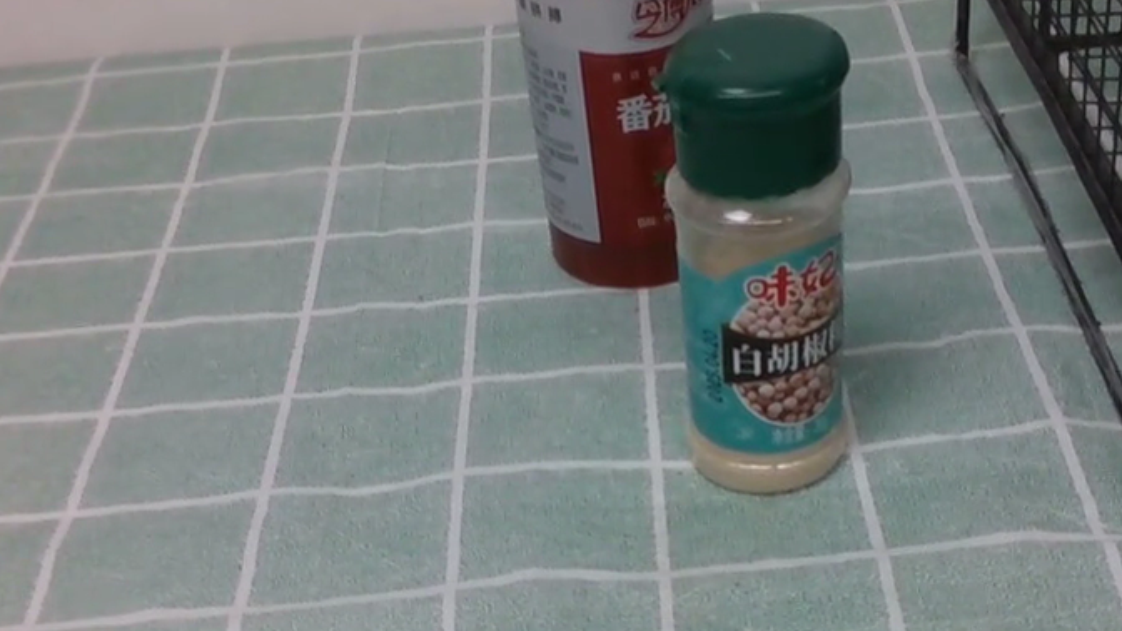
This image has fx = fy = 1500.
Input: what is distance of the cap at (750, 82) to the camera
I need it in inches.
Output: Estimated at 11.4 in.
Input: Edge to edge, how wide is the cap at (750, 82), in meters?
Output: Something like 0.033 m.
